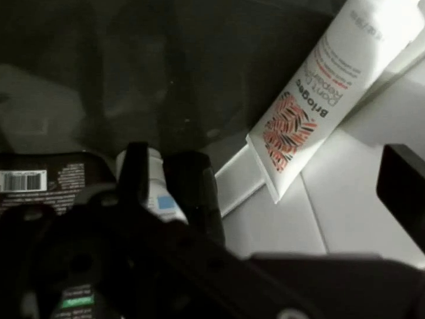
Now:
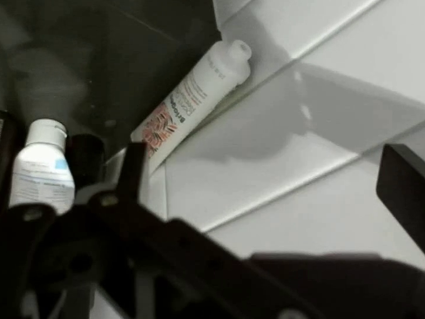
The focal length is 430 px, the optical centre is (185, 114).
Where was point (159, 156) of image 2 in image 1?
[294, 166]
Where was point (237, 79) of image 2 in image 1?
[408, 34]
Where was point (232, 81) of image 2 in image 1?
[401, 39]
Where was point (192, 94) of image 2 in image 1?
[334, 74]
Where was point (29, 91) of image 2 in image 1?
[104, 118]
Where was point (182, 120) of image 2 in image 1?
[323, 114]
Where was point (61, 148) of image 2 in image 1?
[161, 182]
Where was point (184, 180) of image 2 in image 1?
[342, 195]
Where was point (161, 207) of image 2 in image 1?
[317, 236]
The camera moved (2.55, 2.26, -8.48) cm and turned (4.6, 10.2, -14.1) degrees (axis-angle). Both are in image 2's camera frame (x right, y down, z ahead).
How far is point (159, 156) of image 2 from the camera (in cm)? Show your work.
In image 1: (294, 166)
Lens distortion: small
With the camera's turn undone = (294, 166) rotated by (-4.6, -10.2, 14.1) degrees = (197, 215)
Disparity in y = 215 − 156 = 59 px
Pixels from centre = 215 − 114 = 101 px
Depth = (focal length × move down − pixels from centre × move ahead) ÷ disparity = (430 × 2.26 − 101 × (-8.48)) ÷ 59 = (971.8 − (-856.48)) ÷ 59 = 1828.28 ÷ 59 = 31.0 cm
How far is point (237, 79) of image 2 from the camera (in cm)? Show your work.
In image 1: (408, 34)
Lens distortion: small
With the camera's turn undone = (408, 34) rotated by (-4.6, -10.2, 14.1) degrees = (325, 117)
Disparity in x = 325 − 237 = 88 px
Pixels from centre = 325 − 185 = 140 px
Depth = (focal length × move right − pixels from centre × move ahead) ÷ disparity = (430 × 2.55 − 140 × (-8.48)) ÷ 88 = (1096.5 − (-1187.2)) ÷ 88 = 2283.7 ÷ 88 = 26.0 cm
